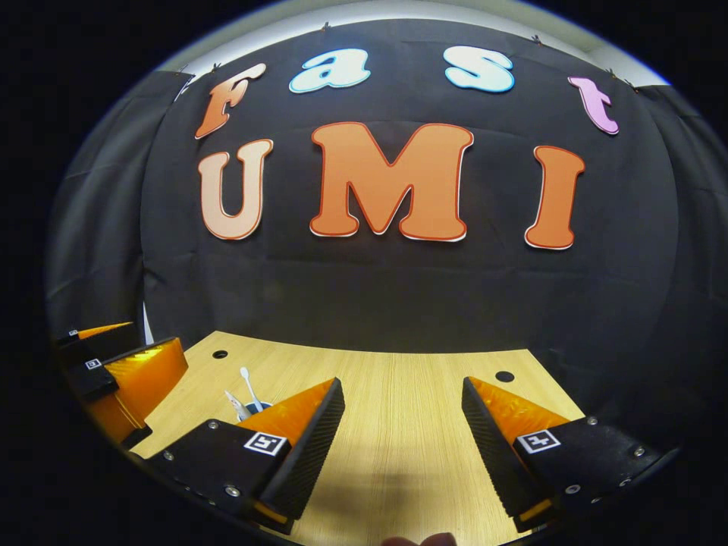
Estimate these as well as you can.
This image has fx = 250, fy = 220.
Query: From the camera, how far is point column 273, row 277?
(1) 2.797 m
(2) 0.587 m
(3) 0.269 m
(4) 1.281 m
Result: (2) 0.587 m
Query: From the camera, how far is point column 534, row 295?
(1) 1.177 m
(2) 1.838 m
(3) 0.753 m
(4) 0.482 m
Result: (4) 0.482 m
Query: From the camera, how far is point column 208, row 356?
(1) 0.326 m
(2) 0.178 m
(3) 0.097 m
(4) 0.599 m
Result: (4) 0.599 m
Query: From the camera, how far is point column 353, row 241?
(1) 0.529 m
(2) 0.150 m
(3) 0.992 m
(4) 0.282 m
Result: (1) 0.529 m
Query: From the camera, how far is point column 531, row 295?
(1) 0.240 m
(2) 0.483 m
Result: (2) 0.483 m
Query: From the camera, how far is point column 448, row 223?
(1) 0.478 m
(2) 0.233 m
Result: (1) 0.478 m
